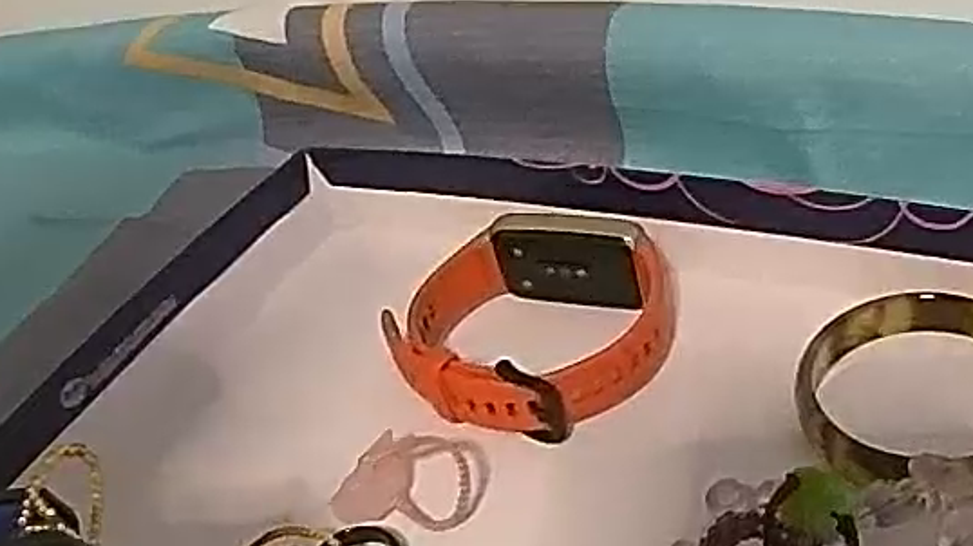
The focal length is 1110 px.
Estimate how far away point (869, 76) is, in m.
0.308
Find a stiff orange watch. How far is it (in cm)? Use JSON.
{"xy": [566, 261], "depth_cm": 28.7}
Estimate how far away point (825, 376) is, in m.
0.257
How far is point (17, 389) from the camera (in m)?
0.327
